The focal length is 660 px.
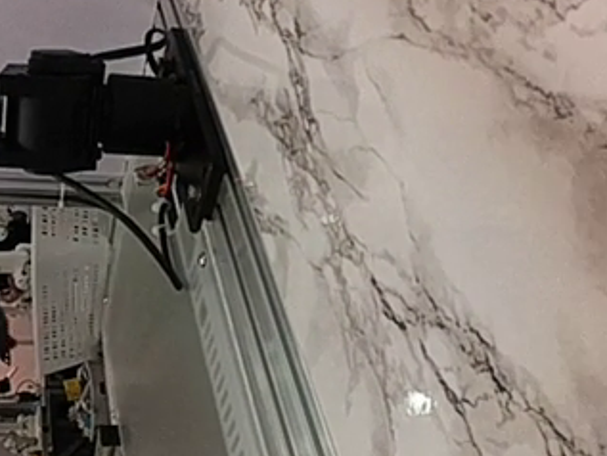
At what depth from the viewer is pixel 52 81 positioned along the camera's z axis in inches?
16.49

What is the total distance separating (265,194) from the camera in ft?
1.184

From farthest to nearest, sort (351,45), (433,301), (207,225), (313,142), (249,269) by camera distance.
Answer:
(207,225) > (249,269) > (313,142) > (351,45) > (433,301)

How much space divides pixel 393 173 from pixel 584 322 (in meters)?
0.104

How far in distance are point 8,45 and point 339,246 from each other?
0.514 metres

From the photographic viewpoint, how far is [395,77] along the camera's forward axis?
0.243m

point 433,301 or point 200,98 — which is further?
point 200,98

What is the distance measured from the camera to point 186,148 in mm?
471

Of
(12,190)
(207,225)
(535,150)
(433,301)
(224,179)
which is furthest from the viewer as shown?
(12,190)

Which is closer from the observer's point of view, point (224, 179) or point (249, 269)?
point (249, 269)

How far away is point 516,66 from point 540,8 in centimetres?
1.9

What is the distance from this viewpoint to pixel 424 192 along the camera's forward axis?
0.225 metres

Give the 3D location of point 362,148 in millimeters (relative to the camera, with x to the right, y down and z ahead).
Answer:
(24, -32, 264)

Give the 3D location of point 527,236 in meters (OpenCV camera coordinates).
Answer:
(0.063, 0.002, 0.178)

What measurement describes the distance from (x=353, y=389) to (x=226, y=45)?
0.266 metres

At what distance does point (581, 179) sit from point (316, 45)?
177 millimetres

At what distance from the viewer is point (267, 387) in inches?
13.69

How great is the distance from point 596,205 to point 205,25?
1.289 ft

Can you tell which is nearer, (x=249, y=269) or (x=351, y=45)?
(x=351, y=45)

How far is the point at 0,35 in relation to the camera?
61.7 centimetres

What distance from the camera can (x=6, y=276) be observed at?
134.4 centimetres

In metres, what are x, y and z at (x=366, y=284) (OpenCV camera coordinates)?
(0.025, 0.022, 0.258)

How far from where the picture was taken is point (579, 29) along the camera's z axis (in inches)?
6.28
